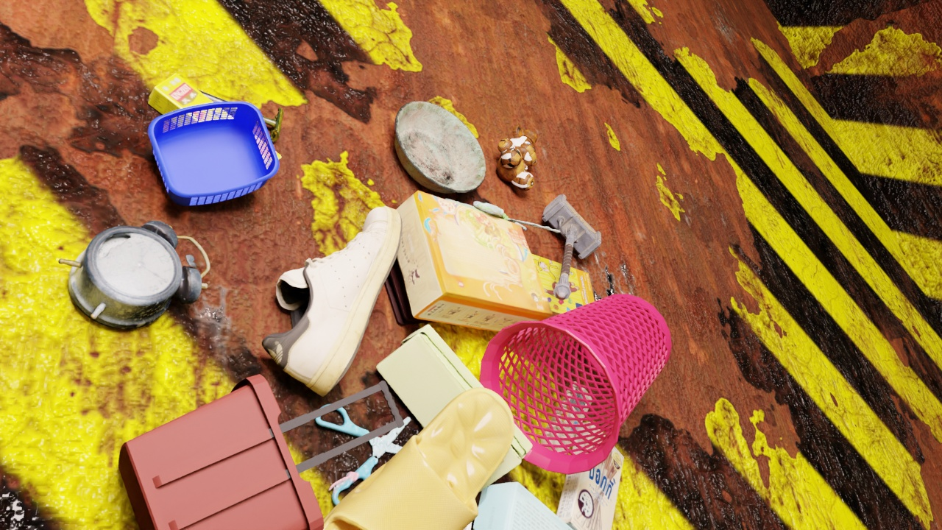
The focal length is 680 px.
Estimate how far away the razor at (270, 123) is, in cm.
81.0
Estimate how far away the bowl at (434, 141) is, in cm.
98.2
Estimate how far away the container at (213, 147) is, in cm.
71.2
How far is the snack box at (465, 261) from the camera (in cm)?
85.4
